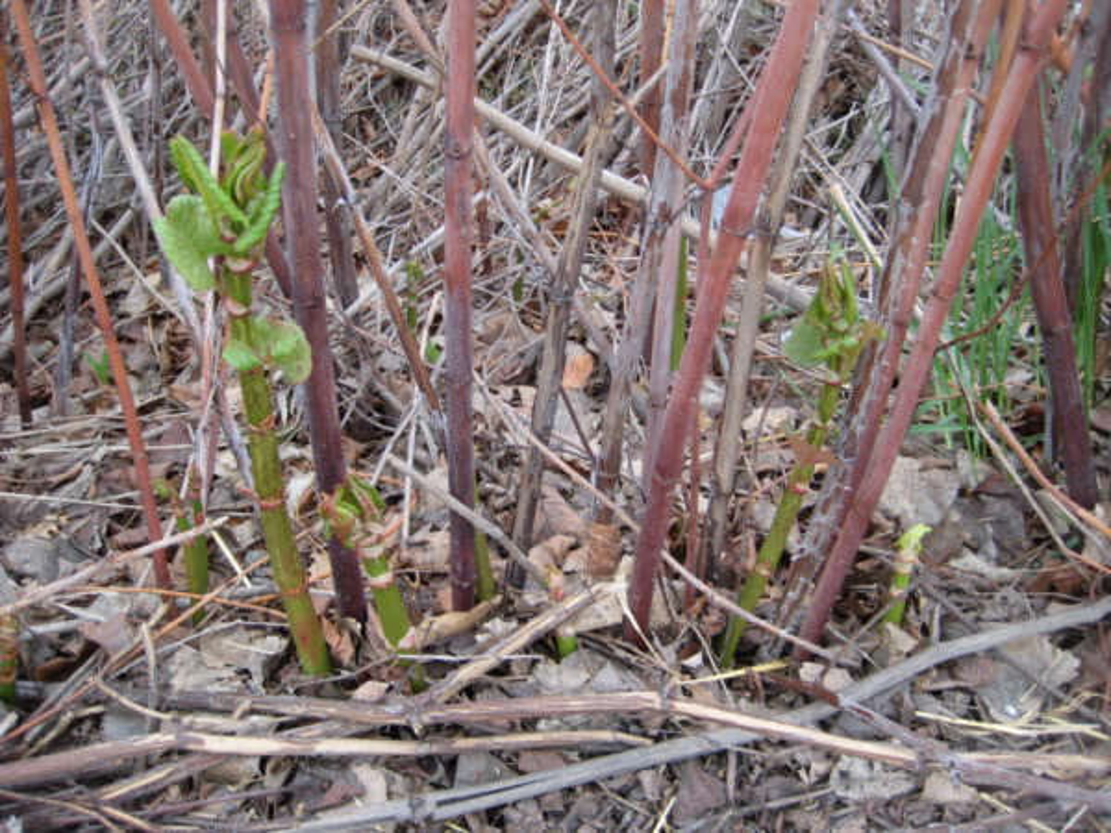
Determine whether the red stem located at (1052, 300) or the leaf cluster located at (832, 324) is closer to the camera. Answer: The leaf cluster, I think.
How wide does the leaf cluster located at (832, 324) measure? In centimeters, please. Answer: The leaf cluster located at (832, 324): about 5.3 cm.
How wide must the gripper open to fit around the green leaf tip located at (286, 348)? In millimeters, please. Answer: roughly 26 mm
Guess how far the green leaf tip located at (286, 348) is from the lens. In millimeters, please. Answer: The green leaf tip located at (286, 348) sits about 731 mm away.
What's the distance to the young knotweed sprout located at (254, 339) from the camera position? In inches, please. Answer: Around 29.0 in.
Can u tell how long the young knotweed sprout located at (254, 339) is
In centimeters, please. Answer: Roughly 30.0 cm at its longest.
